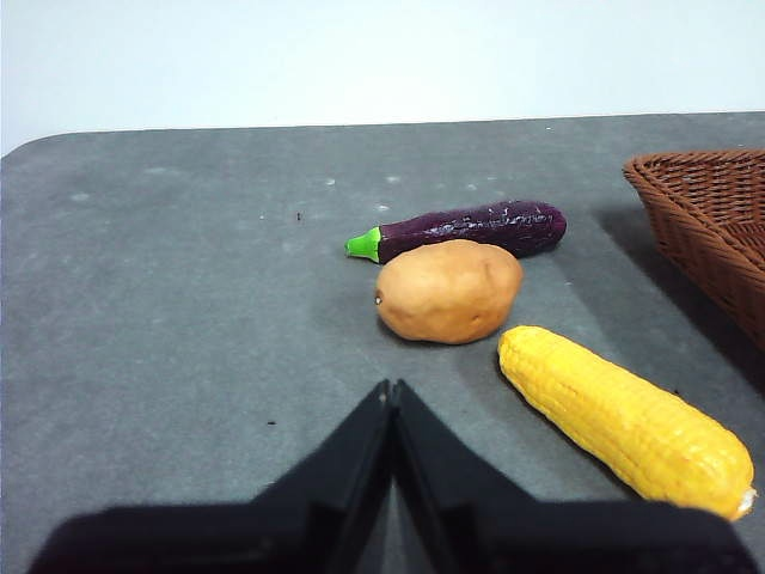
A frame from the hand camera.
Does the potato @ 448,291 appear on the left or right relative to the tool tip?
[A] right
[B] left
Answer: [A]
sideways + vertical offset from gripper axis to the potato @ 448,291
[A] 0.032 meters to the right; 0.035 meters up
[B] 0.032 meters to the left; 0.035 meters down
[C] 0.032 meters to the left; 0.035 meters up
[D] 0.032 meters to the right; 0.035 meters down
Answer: [D]
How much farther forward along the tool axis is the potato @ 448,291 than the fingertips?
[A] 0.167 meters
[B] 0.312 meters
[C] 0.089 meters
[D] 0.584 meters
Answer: [A]
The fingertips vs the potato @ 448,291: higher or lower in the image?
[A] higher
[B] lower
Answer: [B]
